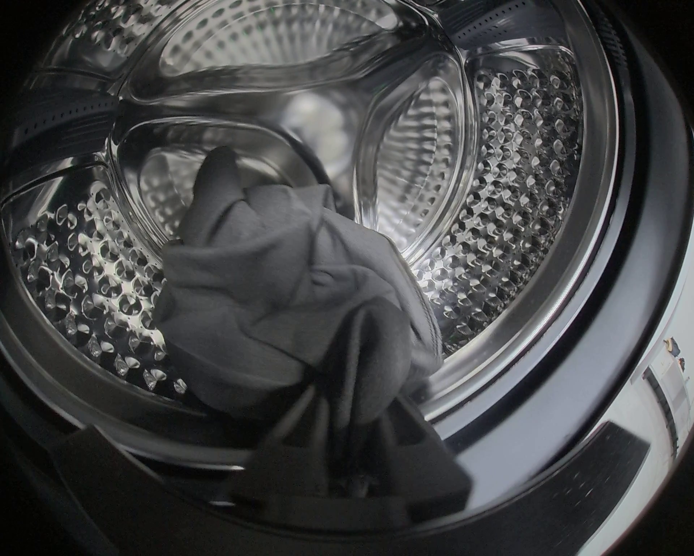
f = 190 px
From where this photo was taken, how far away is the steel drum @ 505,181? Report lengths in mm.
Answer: 205
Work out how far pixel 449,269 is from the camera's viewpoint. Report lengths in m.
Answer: 0.272
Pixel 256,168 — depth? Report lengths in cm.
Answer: 16.8
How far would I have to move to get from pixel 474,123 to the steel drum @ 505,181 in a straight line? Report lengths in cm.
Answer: 10.5
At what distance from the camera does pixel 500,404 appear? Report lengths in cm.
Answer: 7.9
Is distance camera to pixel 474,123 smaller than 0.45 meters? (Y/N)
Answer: Y
